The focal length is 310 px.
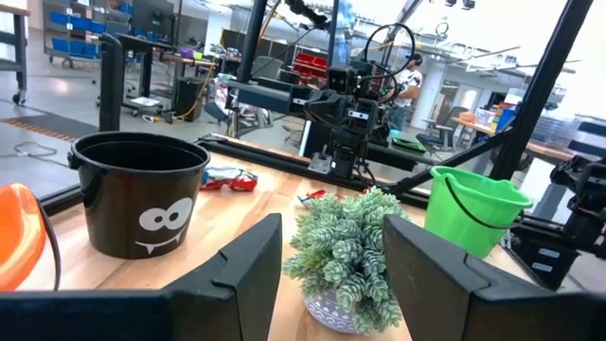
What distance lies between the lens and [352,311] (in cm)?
28.9

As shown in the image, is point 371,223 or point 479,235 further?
point 479,235

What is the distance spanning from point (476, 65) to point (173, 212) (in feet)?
16.21

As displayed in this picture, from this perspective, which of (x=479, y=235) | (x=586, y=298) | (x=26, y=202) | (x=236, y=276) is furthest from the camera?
(x=479, y=235)

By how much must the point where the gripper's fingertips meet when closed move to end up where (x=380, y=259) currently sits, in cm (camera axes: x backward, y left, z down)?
(-15.5, -5.4, 5.5)

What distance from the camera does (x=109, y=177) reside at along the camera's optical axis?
0.983ft

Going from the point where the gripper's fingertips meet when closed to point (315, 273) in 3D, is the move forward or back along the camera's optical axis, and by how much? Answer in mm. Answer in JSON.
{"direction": "forward", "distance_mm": 171}

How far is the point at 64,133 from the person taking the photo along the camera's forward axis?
9.719ft

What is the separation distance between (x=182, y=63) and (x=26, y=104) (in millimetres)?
1852

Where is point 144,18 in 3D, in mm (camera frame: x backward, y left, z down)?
(-3860, 2050, -1970)

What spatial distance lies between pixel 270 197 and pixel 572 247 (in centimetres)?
76.3

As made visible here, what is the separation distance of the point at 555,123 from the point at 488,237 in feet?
7.26

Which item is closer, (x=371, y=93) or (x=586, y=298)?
(x=586, y=298)

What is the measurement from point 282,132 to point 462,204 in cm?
336.6

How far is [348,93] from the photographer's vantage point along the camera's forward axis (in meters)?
0.60

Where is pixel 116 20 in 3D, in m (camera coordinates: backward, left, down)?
(-4.055, 2.523, -2.047)

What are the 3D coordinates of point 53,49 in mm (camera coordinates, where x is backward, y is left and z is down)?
(-4558, 3788, -1860)

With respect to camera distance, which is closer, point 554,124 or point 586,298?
point 586,298

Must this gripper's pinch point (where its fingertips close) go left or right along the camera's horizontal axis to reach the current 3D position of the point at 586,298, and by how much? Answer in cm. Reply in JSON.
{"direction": "right", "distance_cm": 2.4}

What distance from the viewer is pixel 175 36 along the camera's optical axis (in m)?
4.10

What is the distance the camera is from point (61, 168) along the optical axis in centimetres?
231.3

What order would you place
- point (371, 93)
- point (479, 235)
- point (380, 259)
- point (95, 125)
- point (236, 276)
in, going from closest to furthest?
point (236, 276), point (380, 259), point (479, 235), point (371, 93), point (95, 125)

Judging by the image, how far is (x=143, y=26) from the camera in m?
3.89

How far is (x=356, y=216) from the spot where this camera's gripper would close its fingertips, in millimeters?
192

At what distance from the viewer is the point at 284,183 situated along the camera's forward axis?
0.69 metres

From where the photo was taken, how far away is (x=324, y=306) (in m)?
0.30

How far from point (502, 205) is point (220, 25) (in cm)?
476.7
